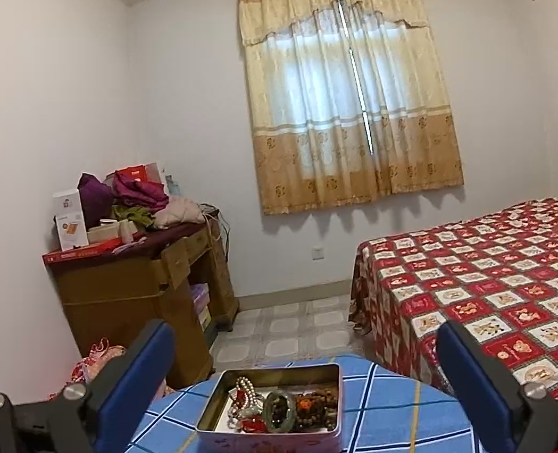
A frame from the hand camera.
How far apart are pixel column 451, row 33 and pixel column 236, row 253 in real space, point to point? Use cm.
About 243.5 centimeters.
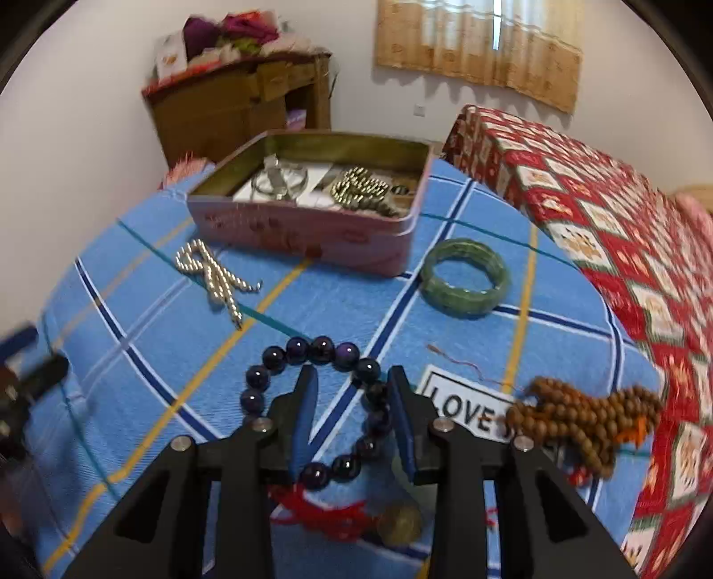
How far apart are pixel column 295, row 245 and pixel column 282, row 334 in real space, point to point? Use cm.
About 7.1 centimeters.
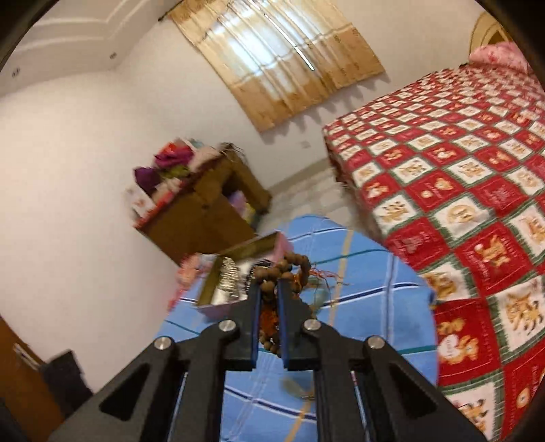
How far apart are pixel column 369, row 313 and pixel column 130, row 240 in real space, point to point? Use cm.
About 154.1 centimeters.
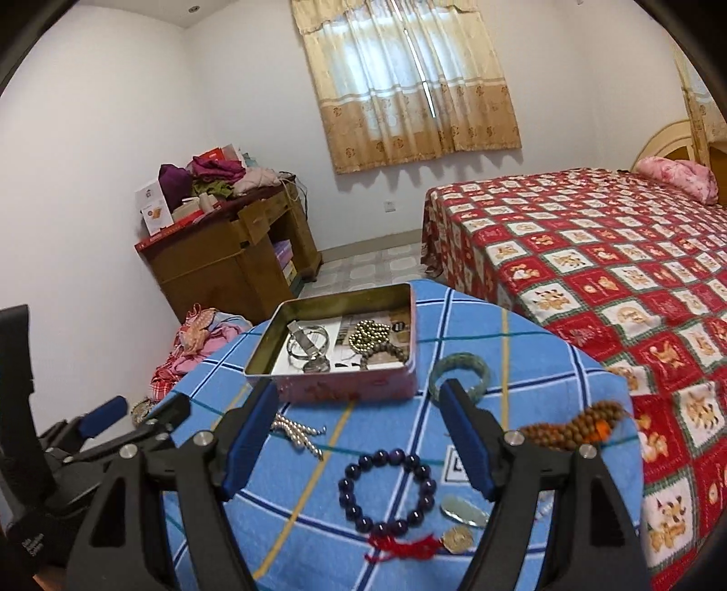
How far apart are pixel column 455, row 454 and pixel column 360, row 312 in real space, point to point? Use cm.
About 25.0 centimeters.
